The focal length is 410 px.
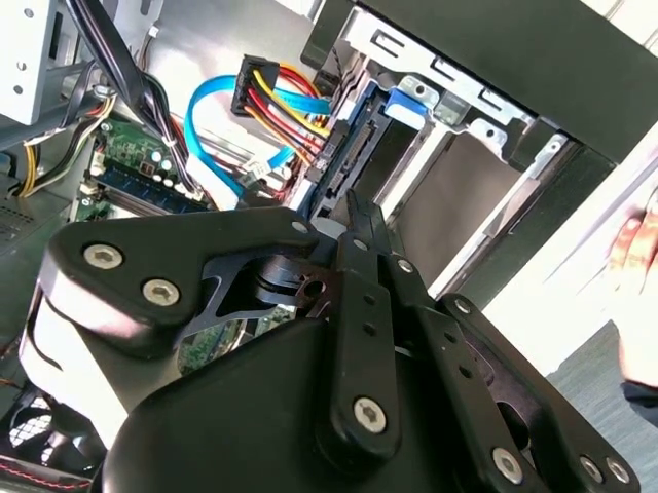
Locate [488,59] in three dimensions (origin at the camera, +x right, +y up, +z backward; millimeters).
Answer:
(58, 66, -145)

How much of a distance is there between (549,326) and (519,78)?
35.9 centimetres

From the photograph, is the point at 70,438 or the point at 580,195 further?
the point at 70,438

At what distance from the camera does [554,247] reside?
1.244 ft

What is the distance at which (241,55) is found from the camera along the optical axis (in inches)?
11.96

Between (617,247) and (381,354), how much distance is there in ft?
1.292

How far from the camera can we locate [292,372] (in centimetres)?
7.4

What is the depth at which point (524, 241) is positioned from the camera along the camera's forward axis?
179mm

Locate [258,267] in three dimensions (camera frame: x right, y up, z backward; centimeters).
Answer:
(-1.9, -0.6, -11.0)

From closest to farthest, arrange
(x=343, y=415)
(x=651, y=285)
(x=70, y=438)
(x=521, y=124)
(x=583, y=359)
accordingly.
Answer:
(x=343, y=415) → (x=521, y=124) → (x=70, y=438) → (x=651, y=285) → (x=583, y=359)

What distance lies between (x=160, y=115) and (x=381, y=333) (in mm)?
226

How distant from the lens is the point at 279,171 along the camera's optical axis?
29.2 cm

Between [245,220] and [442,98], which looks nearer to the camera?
[245,220]

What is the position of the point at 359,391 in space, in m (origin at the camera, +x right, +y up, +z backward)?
(0.005, -0.024, -0.067)

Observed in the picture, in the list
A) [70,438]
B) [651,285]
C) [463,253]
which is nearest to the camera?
[463,253]

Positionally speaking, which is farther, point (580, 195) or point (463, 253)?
point (463, 253)

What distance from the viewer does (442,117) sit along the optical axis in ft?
0.572

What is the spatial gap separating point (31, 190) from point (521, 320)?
47.6cm

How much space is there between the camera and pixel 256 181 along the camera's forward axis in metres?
0.295

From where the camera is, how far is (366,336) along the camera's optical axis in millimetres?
81

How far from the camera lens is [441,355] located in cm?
8.5

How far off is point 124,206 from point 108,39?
183 mm

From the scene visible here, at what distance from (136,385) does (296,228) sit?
60 mm
